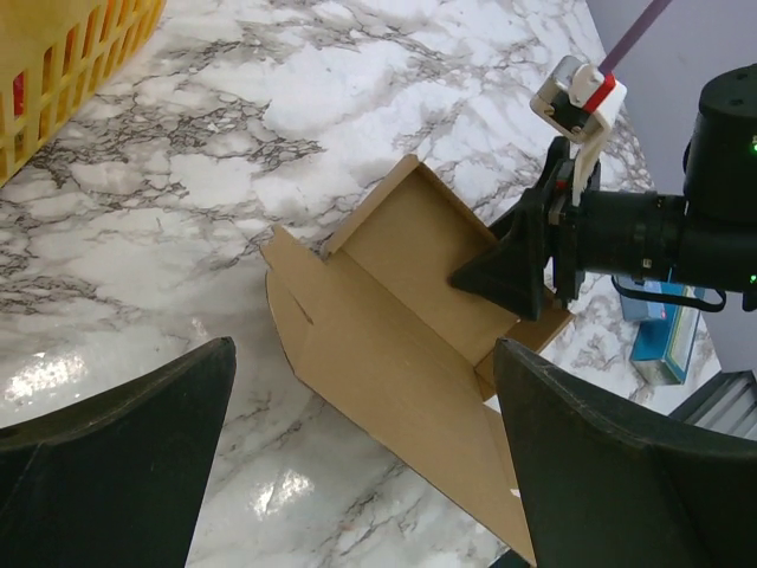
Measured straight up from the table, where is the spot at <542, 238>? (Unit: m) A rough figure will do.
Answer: 0.14 meters.
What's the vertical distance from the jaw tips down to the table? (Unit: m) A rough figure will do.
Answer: 0.19 meters.
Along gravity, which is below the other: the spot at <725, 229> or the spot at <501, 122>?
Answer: The spot at <501, 122>.
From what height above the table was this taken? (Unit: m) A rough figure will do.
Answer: 0.32 meters.
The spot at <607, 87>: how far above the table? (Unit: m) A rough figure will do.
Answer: 0.20 meters.
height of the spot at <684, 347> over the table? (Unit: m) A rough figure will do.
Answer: 0.04 meters.
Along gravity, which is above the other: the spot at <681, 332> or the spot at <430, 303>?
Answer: The spot at <681, 332>.
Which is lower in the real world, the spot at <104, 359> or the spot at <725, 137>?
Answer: The spot at <104, 359>.
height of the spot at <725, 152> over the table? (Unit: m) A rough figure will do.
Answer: 0.24 meters.
